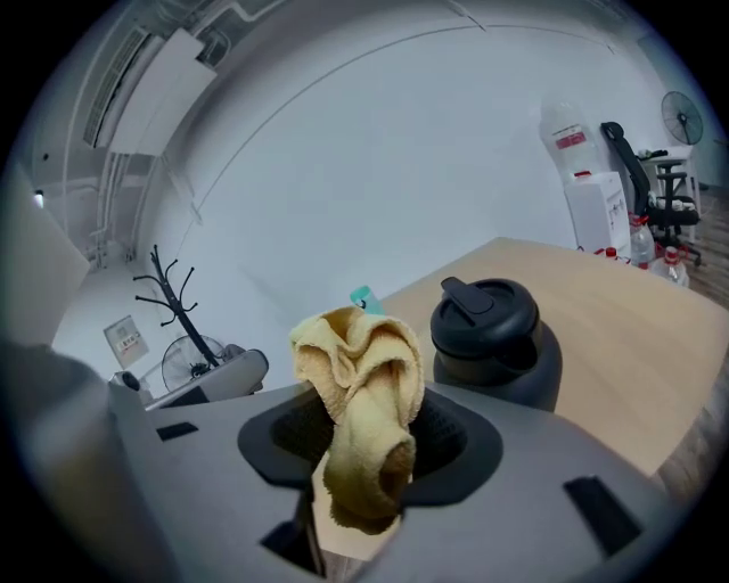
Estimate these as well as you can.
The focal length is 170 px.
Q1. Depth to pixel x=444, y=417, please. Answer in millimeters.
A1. I'd estimate 62 millimeters.

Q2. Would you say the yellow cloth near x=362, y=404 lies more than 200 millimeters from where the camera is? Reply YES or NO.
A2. NO.

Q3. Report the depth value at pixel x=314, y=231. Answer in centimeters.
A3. Its depth is about 102.0 centimeters.

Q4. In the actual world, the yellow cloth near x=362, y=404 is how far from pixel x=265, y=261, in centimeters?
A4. approx 132.3 centimeters

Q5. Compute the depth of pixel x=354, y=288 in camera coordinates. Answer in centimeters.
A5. I'd say 109.6 centimeters.

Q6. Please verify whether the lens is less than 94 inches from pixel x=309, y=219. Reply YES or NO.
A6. YES.

